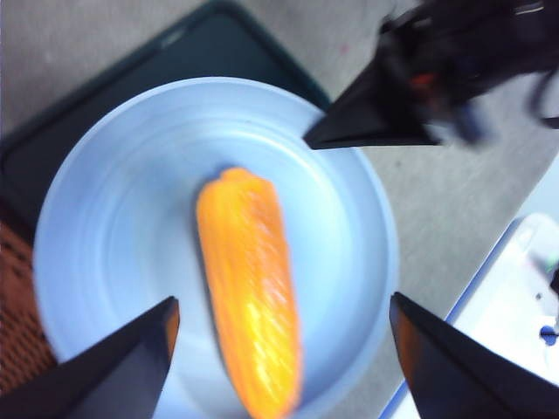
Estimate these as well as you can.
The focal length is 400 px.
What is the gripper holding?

Nothing that can be seen.

closer to camera: the spot at pixel (x=389, y=95) or the spot at pixel (x=438, y=305)? Tell me briefly.

The spot at pixel (x=389, y=95), it seems.

Depth of the plate at pixel (x=113, y=227) from the viewer? (in cm) Roughly is fine. Tell me briefly.

Estimated at 24 cm.

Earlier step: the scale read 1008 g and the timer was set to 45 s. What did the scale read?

The scale read 1008 g.

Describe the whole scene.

A pale bluish round dish with a long, rounded orange object on it sits on a greyish surface, partly over a dark flat item. Dark gripper fingers reach in from the bottom, and another black gripper-like part is at the upper right. A brown textured item is at the left edge and something white is at the right.

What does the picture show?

A wrist-camera view of a pale round dish with a long orange object on it, with dark gripper fingers at the bottom edge.

